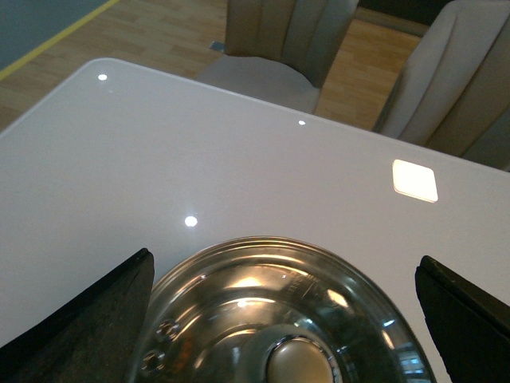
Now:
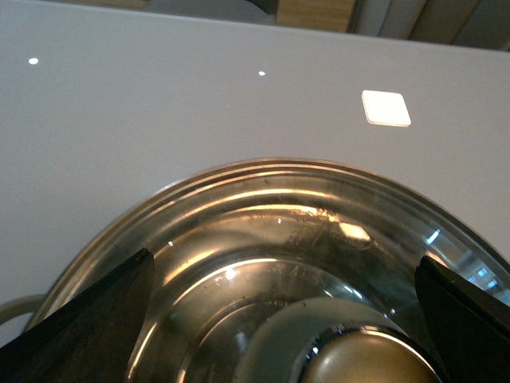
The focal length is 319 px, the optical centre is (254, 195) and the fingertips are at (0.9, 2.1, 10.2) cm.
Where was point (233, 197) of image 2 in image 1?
[255, 256]
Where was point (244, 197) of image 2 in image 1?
[262, 257]
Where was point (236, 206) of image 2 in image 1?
[256, 261]
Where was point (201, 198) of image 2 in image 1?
[235, 253]
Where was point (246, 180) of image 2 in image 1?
[266, 247]
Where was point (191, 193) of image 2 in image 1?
[231, 249]
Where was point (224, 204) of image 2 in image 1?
[249, 259]
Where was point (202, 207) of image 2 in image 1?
[235, 258]
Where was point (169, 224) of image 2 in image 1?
[211, 266]
